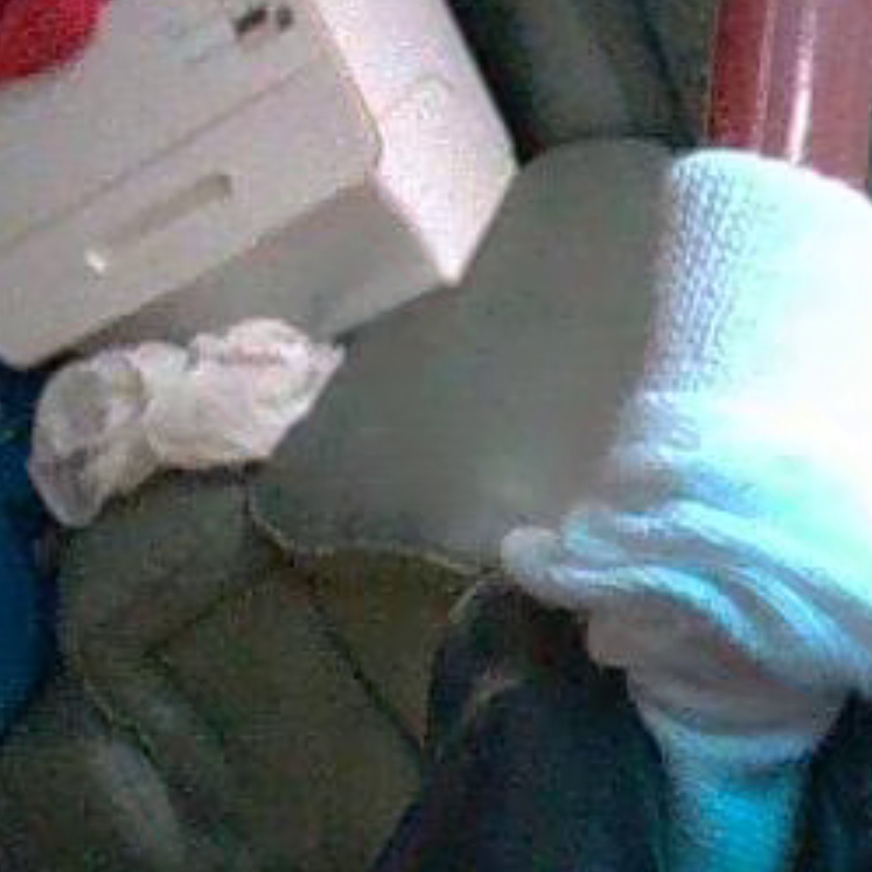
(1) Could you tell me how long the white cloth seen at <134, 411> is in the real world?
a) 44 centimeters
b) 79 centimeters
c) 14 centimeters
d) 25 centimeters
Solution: d
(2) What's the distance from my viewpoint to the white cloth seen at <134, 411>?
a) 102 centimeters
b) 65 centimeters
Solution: a
